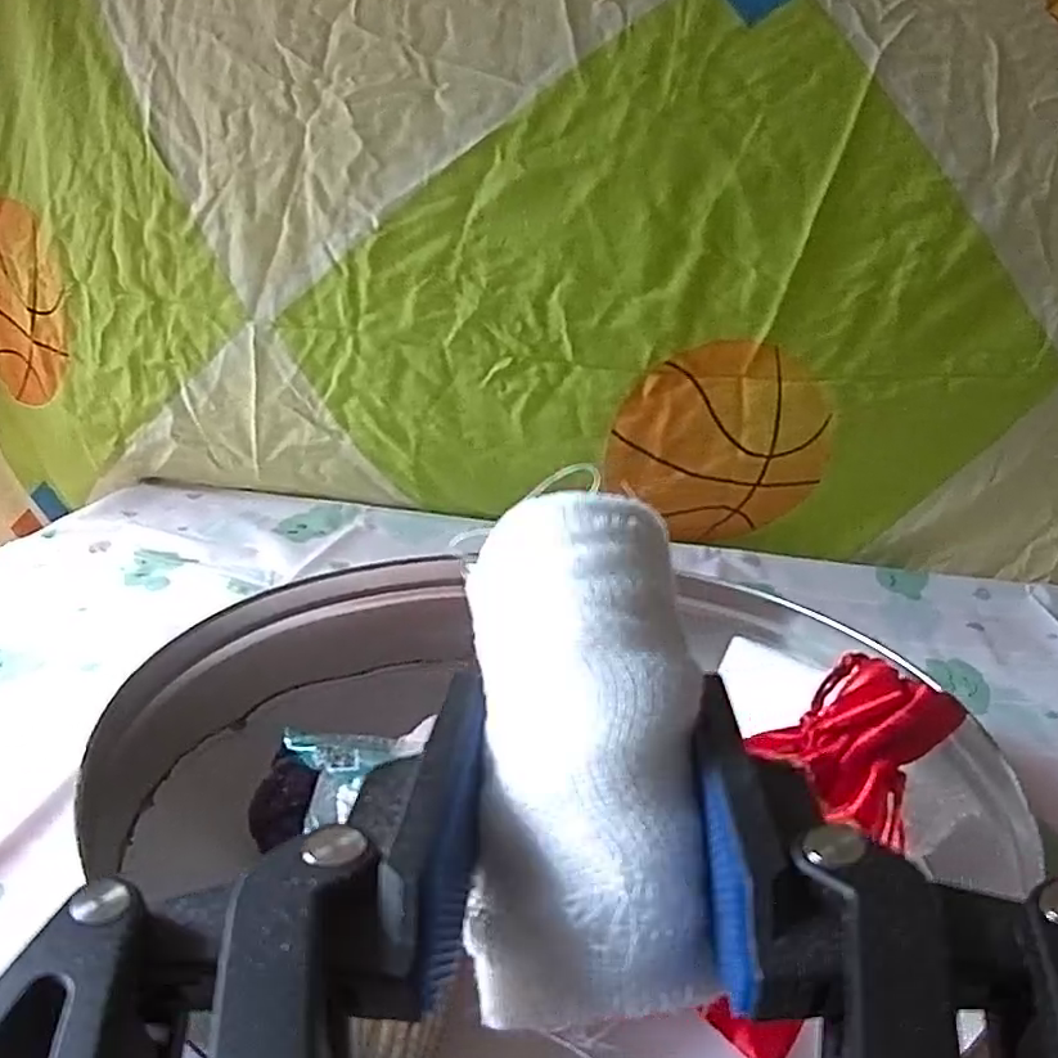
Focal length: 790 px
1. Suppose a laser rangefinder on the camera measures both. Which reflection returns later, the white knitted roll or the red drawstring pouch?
the red drawstring pouch
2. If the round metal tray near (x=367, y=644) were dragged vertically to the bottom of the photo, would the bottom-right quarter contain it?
no
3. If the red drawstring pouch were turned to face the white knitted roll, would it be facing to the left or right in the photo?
left
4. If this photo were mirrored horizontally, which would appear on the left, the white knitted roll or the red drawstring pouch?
the red drawstring pouch
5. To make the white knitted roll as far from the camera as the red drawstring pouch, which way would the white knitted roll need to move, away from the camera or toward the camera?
away from the camera
